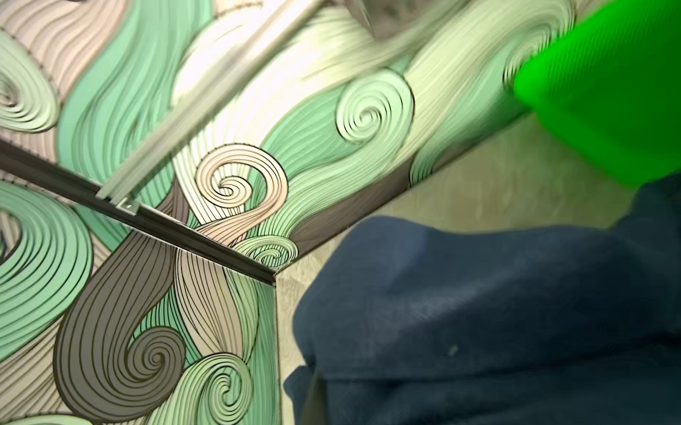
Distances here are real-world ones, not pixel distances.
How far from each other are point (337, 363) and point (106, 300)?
47.0 centimetres

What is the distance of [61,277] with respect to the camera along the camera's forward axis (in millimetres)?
337

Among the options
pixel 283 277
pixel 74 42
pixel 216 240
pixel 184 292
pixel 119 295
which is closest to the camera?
pixel 74 42

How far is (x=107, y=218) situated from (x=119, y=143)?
0.138 meters

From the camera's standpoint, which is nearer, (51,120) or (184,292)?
(51,120)

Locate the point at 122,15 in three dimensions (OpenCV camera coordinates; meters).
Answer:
(-0.255, -0.216, 0.285)

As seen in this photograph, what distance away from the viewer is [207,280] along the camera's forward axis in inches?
21.02

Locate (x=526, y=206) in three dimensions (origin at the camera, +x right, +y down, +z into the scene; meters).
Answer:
(0.303, -0.008, 0.404)

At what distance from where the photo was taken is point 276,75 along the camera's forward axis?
1.217ft

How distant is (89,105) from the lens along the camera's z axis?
13.17 inches

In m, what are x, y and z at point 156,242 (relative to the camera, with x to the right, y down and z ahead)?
(-0.370, 0.056, 0.478)

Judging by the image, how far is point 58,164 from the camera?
1.230ft

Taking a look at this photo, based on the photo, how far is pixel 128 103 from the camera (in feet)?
1.128

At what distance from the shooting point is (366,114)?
446mm

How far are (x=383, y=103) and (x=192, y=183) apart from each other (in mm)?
380

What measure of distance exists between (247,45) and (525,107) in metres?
0.505

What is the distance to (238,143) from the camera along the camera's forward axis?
1.407 ft

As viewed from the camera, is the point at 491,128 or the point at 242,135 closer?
the point at 242,135

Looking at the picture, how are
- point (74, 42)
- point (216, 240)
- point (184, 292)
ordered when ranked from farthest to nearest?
1. point (216, 240)
2. point (184, 292)
3. point (74, 42)

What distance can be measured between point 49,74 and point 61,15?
0.075 m

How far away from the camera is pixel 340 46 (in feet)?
1.196

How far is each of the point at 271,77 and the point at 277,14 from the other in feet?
0.278

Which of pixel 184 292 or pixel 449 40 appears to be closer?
pixel 449 40
